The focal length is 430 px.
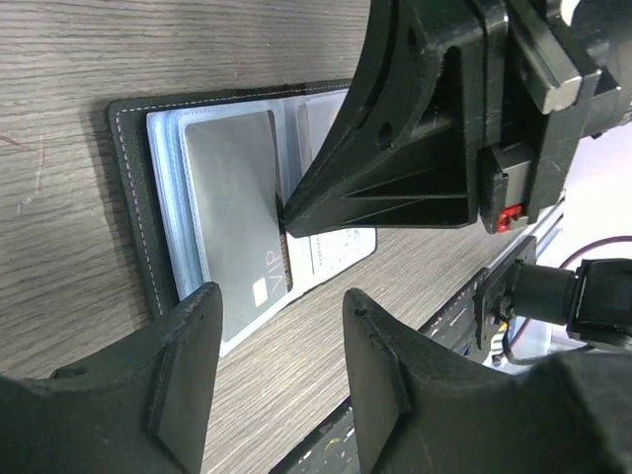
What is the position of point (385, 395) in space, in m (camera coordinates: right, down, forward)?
(0.013, 0.029, 0.080)

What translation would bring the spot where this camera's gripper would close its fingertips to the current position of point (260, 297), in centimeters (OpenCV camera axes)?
(-1.2, 0.8, 3.8)

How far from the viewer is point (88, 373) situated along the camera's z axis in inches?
2.61

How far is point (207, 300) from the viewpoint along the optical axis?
0.392 ft

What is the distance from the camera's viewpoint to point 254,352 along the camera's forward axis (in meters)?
0.20

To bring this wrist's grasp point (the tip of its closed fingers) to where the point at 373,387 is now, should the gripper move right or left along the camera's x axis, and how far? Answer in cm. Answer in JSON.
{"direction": "right", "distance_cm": 2.5}

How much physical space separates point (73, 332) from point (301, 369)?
13.0 cm

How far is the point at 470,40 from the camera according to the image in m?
0.10

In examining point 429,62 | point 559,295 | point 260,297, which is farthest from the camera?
point 559,295

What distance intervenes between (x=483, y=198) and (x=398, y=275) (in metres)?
0.16

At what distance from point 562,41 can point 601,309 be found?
16.53 inches

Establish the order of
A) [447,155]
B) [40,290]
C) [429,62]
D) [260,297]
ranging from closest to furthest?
1. [429,62]
2. [40,290]
3. [447,155]
4. [260,297]

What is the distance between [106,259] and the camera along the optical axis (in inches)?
5.48

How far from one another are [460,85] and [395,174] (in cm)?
5.8

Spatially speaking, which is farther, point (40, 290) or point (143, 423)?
point (40, 290)

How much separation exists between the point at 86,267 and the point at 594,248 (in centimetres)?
80.2

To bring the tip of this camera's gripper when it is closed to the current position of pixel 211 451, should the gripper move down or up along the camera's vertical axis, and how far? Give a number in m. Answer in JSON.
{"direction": "down", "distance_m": 0.079}

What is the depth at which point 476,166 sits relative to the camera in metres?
0.14

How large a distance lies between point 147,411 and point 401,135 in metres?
0.10

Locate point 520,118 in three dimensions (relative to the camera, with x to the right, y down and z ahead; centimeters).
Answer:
(6.2, -3.6, 13.4)

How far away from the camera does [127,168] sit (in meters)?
0.13

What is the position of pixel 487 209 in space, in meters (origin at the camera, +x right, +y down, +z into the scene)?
(0.061, -0.010, 0.156)

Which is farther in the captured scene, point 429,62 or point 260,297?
point 260,297

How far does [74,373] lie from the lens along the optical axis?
0.219ft

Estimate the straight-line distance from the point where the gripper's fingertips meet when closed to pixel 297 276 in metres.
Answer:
0.06

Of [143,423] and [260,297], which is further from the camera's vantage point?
[260,297]

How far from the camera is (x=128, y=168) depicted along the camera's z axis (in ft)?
0.44
